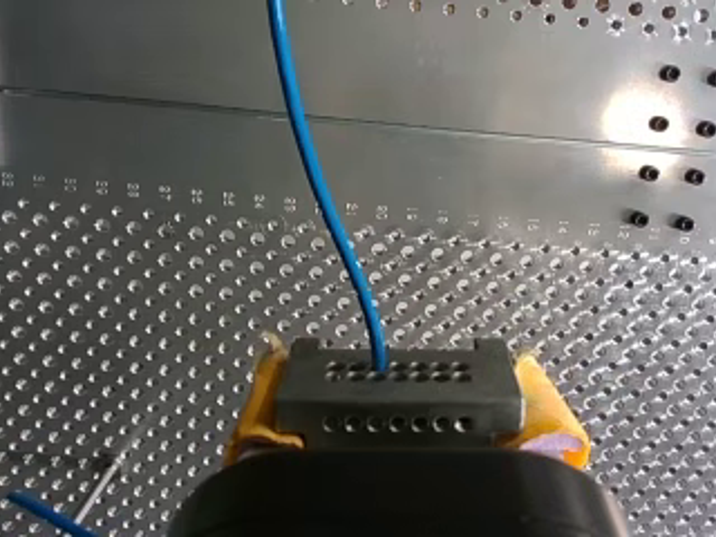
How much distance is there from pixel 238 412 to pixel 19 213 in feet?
0.642

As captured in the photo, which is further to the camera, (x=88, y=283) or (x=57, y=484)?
(x=57, y=484)

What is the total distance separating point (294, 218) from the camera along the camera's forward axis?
1.461 feet

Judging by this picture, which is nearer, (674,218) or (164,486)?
(674,218)

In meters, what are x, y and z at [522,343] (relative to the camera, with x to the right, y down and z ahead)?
(0.115, 0.053, 0.466)

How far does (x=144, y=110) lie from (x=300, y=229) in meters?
0.120

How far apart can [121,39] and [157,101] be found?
0.040 meters

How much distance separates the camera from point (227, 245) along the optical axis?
45.1 centimetres

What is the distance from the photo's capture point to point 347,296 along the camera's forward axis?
459mm

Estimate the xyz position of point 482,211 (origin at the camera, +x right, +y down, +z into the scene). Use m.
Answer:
(0.082, -0.037, 0.440)

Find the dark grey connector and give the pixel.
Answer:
[399, 379]

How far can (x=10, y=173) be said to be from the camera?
1.452 feet

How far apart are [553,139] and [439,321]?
0.141 metres

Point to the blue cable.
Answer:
[318, 191]

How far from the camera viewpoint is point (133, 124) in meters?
0.431

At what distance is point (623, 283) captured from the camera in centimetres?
45.1

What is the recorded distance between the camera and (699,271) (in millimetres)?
446

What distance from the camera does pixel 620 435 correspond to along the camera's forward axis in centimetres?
48.4

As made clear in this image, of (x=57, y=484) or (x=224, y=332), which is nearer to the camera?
(x=224, y=332)
